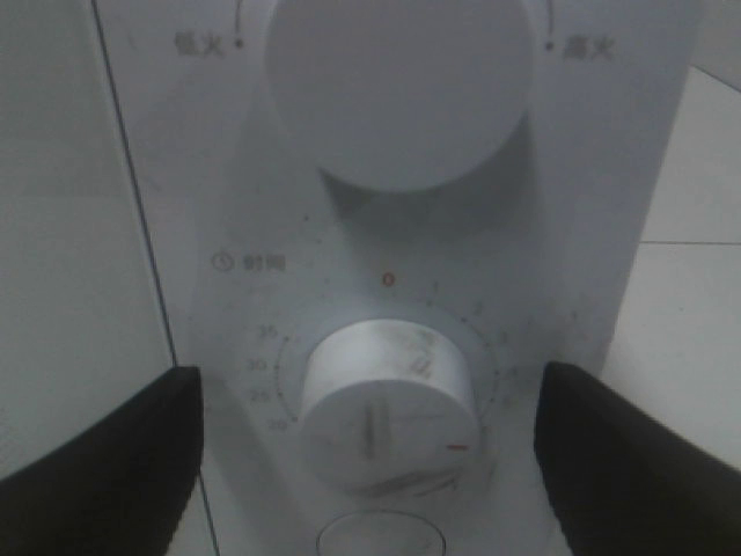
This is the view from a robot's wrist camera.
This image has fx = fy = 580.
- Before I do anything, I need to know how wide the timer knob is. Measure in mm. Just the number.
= 35
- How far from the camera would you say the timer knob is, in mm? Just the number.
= 112
